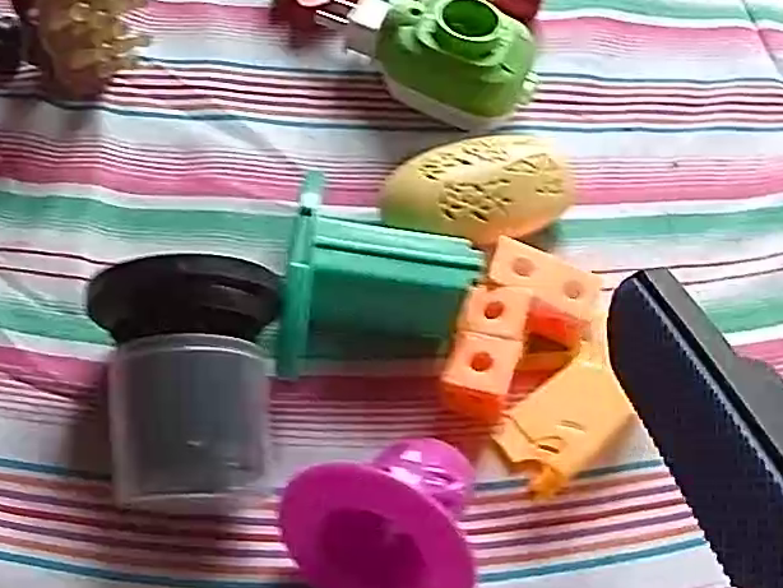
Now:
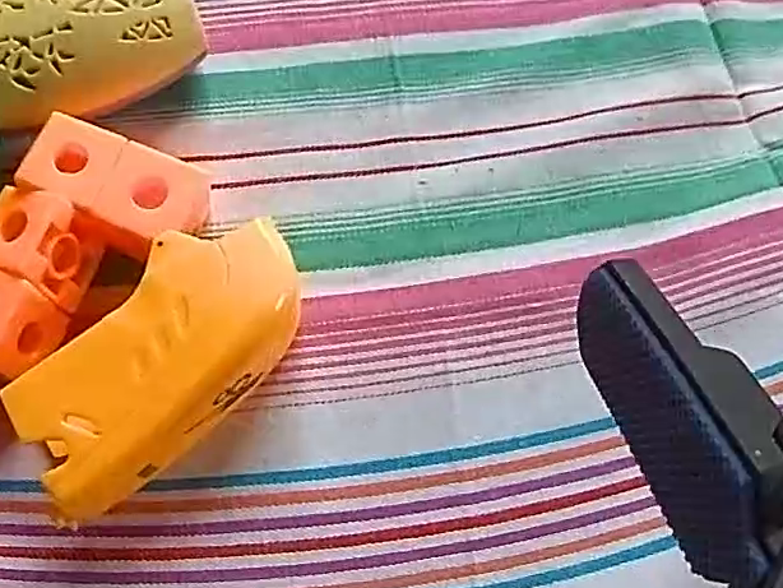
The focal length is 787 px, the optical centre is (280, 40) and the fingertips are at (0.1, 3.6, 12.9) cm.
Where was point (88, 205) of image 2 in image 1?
[540, 297]
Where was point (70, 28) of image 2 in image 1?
[506, 182]
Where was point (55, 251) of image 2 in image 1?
[516, 327]
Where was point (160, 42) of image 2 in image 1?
[556, 196]
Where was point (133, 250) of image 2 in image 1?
[558, 328]
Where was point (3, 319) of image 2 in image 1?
[504, 366]
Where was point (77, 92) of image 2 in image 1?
[508, 225]
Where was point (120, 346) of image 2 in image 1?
[597, 379]
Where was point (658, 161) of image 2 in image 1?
out of view
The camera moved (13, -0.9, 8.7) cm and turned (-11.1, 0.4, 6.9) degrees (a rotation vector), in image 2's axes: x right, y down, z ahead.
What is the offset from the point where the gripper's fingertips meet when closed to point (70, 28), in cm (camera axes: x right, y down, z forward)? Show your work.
Match in image 1: (506, 182)
Lens distortion: small
With the camera's turn undone = (506, 182) rotated by (11.1, -0.4, -6.9) degrees = (503, 1)
Disparity in x = 503 - 70 = 433 px
Pixels from centre = 503 - 280 = 223 px
Depth = (focal length · move right - pixels from centre · move ahead) / disparity = (787 · 13 - 223 · 8.7) / 433 = (10231 - 1940.1) / 433 = 8290.9 / 433 = 19.1 cm
Right of the camera = (x - centre x) · depth / focal length = (70 - 280) · 19.1 / 787 = -5.1 cm
Down from the camera = (y - centre y) · depth / focal length = (28 - 40) · 19.1 / 787 = -0.3 cm
Offset = (right, down, depth) - fingertips = (-5.1, -0.3, 19.1) - (0.1, 3.6, 12.9) = (-5.2, -3.9, 6.2) cm
Between the fingers? no
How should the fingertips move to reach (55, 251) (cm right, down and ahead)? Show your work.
Match in image 1: (516, 327)
Lens distortion: too large to triangulate
Depth by eye ≈ 16.0 cm
Right of the camera ≈ -4.8 cm
Down from the camera ≈ 4.5 cm
Offset = (right, down, depth) - fingertips = (-4.8, 4.5, 16.0) - (0.1, 3.6, 12.9) = (-4.9, 0.9, 3.1) cm
Between the fingers? no
